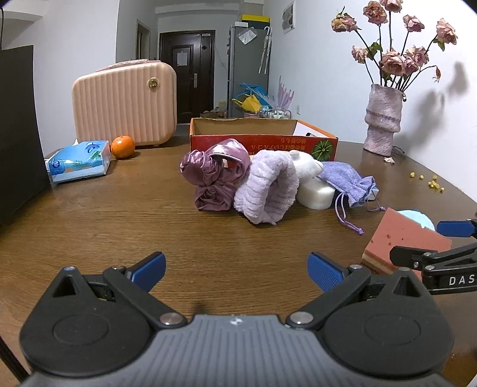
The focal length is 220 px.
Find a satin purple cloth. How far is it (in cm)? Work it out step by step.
Pixel: (216, 176)
Edges: (209, 147), (229, 209)
Size in pixels = sqrt((229 - 209)**2 + (209 - 147)**2) = 65 px
Actual size ~ 8.6 cm
Distance from the camera = focal length * actual size / size in pixels = 220 * 8.6 / 65 = 29.1 cm
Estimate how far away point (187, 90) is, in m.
4.213
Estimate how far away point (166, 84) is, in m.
0.490
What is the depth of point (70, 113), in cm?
214.8
